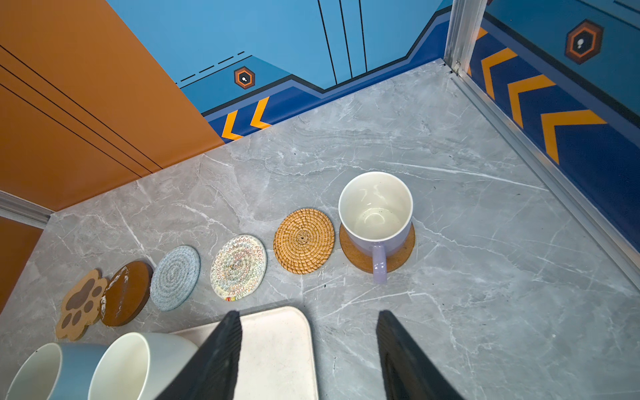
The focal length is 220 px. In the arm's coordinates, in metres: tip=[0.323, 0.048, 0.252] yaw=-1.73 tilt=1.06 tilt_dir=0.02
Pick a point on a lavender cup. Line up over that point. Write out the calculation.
Lavender cup: pixel (375, 211)
Spot straight below the gripper: (367, 337)
Gap right in the image ≈ 0.036 m
Gap up in the image ≈ 0.151 m
Image right, in the arm's axes = (cos(yaw), sin(yaw)) = (cos(-1.73), sin(-1.73)) = (-0.159, -0.987)
Image up, in the arm's axes = (-sin(yaw), cos(yaw)) = (0.987, -0.159)
Move = gap right * image right + gap up * image up = 0.036 * (-0.159, -0.987) + 0.151 * (0.987, -0.159) = (0.143, -0.060) m
New position = tip + move = (0.323, 0.048) + (0.143, -0.060) = (0.466, -0.012) m
Length of the move = sqrt(0.143^2 + (-0.060)^2) = 0.155 m
Lined up already (within 0.02 m)? 0.155 >= 0.02, so no
